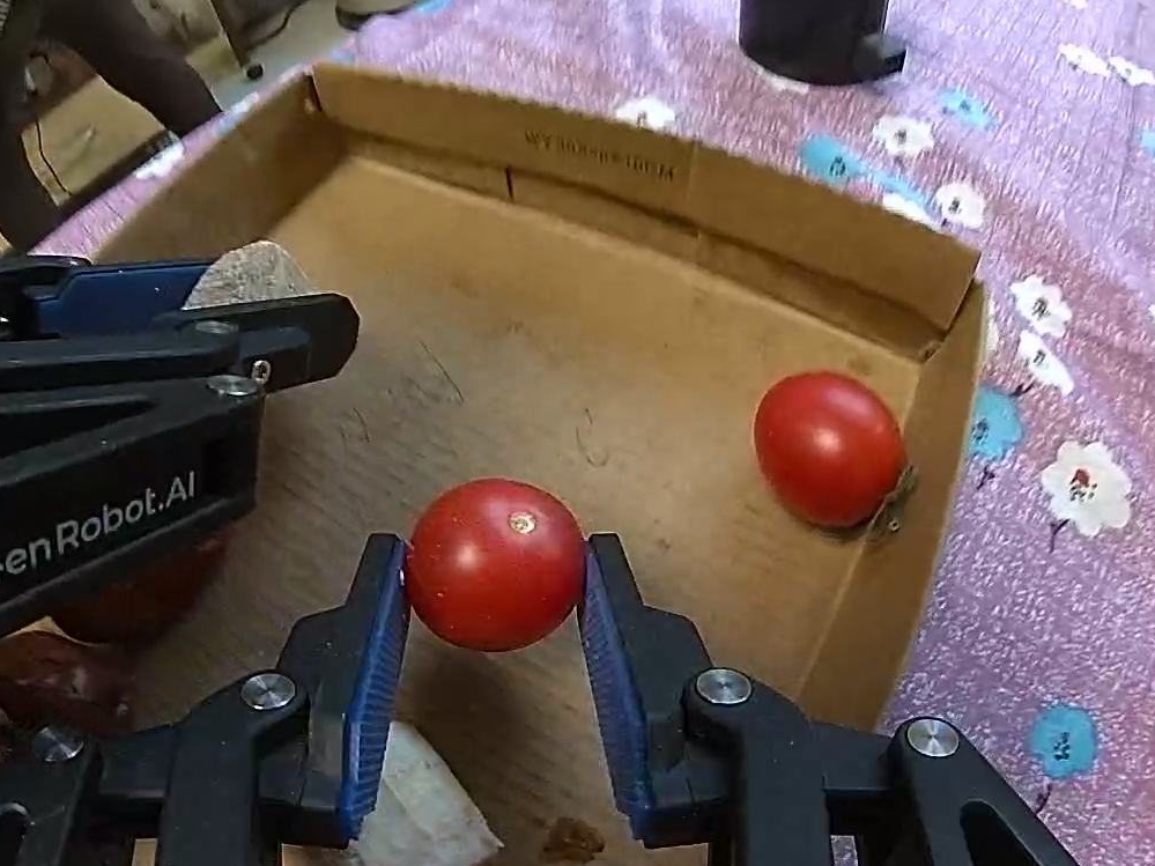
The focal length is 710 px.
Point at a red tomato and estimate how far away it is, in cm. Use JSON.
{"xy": [498, 554], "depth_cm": 10.6}
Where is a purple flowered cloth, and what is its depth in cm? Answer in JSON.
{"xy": [1063, 622], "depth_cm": 11.5}
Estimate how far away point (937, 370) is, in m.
0.142
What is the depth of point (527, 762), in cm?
12.4
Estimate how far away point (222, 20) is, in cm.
171.9
